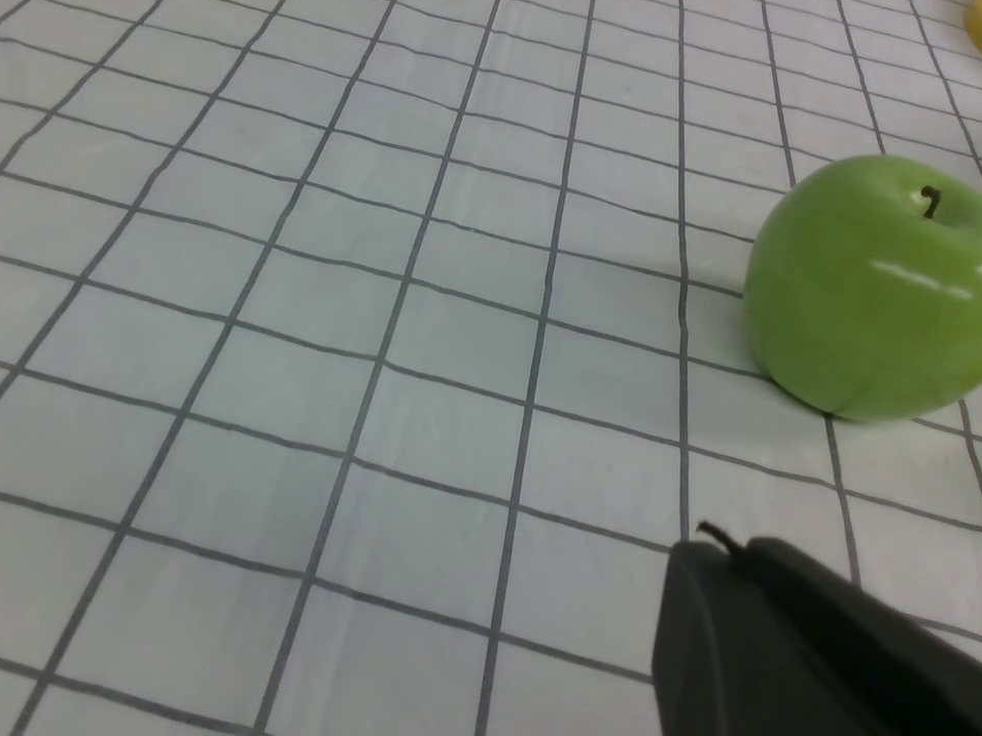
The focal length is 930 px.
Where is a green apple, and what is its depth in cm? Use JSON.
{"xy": [885, 276], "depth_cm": 26.2}
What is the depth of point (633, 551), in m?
0.25
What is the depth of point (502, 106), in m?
0.40
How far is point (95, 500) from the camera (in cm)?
23.1
